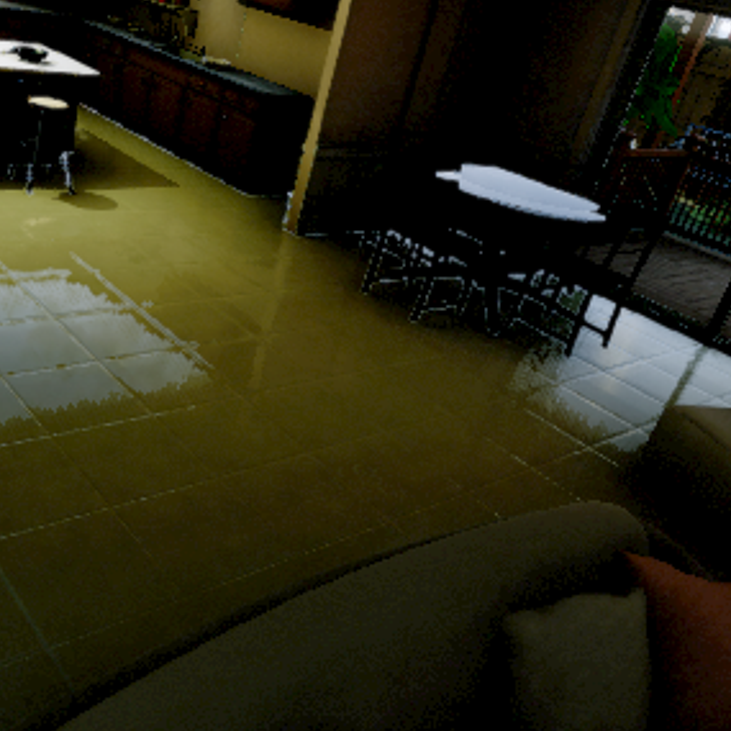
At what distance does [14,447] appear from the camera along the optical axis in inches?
119

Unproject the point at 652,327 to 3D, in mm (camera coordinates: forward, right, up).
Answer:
(6531, 2035, 285)

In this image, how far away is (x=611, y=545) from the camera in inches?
79.1

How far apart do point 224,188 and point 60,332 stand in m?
3.41

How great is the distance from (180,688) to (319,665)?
0.26 m

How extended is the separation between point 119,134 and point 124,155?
30.6 inches

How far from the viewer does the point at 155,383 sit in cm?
378

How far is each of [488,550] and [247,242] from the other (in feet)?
14.7

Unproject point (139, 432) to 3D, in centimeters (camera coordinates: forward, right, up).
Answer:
(338, -97, -28)

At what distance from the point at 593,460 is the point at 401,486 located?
1.19 m

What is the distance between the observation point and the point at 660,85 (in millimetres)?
8747

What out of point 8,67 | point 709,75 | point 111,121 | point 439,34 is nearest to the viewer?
point 8,67

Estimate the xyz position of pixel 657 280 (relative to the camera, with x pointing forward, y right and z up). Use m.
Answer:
(7.77, 2.47, 0.74)

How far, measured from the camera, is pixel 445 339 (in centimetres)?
524

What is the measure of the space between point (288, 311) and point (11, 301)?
1650mm

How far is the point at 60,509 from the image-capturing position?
2805mm

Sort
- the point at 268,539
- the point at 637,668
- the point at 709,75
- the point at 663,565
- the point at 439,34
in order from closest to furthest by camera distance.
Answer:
the point at 637,668, the point at 663,565, the point at 268,539, the point at 439,34, the point at 709,75

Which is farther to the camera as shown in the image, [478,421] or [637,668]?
[478,421]

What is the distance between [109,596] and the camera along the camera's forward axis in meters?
2.52

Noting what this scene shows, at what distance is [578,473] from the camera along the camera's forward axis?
13.7ft

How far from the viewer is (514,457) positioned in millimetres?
4120

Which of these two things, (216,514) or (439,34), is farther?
(439,34)
